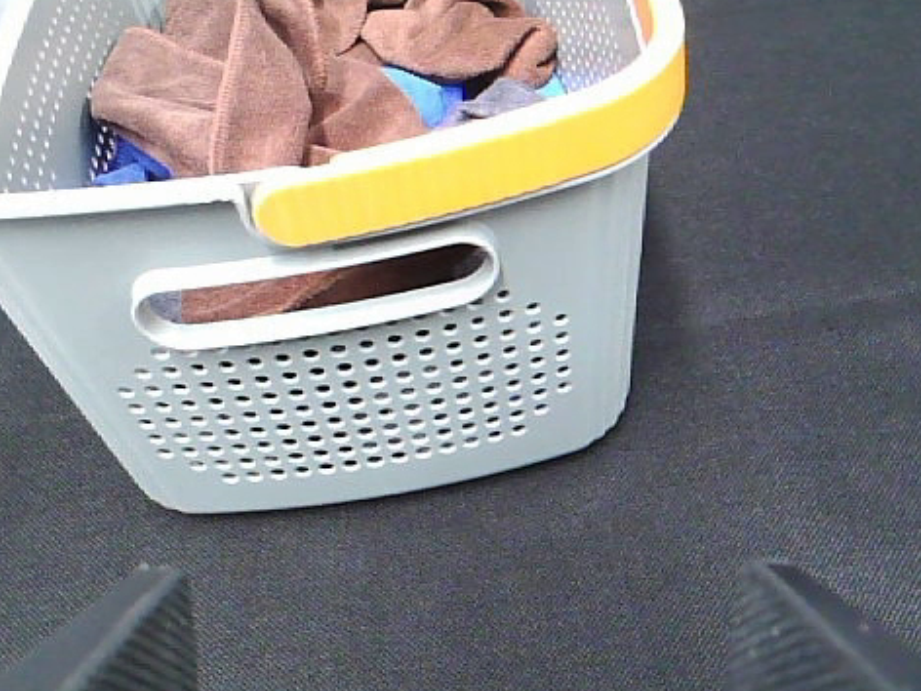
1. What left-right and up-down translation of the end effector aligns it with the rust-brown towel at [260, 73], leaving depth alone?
8.2 centimetres to the left, 4.8 centimetres up
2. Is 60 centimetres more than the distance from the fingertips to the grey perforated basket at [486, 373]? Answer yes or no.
yes
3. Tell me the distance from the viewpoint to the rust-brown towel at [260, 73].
42.3 centimetres
